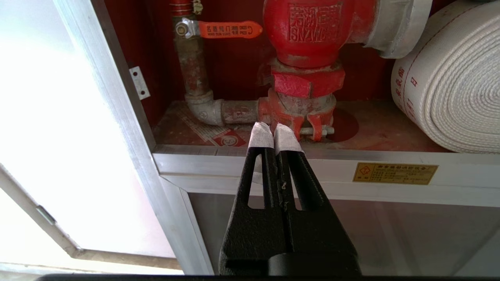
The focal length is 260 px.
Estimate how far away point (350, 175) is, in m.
0.324
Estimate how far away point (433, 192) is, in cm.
32.5
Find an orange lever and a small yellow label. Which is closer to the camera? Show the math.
Orange lever: at (228, 29), depth ≈ 27.5 cm
Small yellow label: at (394, 173), depth ≈ 31.4 cm
Compare the depths: 27.5 < 31.4
Closer to the camera: orange lever
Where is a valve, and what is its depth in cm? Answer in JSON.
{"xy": [308, 35], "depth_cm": 26.0}
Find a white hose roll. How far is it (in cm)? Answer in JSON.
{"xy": [453, 89], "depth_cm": 27.9}
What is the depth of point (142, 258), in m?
1.030
